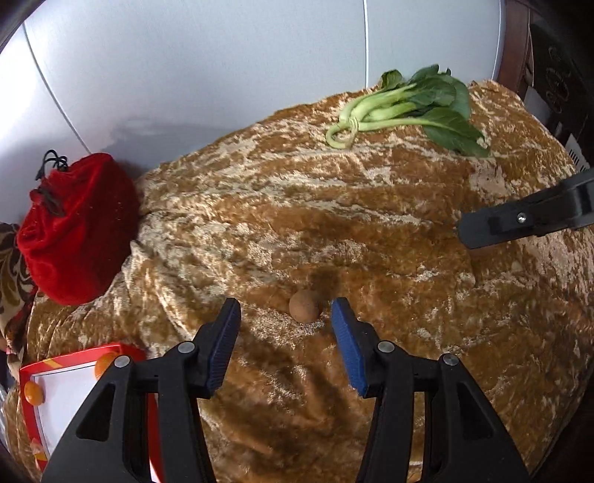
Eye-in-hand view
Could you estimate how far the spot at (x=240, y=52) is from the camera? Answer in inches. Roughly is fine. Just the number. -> 7
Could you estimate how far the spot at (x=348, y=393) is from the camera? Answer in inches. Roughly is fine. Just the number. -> 5
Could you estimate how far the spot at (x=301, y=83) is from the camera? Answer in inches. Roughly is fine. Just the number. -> 9
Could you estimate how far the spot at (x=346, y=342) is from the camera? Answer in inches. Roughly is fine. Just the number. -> 3
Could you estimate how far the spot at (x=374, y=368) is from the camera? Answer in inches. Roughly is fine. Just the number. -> 3
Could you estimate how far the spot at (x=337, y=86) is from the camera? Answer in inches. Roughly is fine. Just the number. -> 10
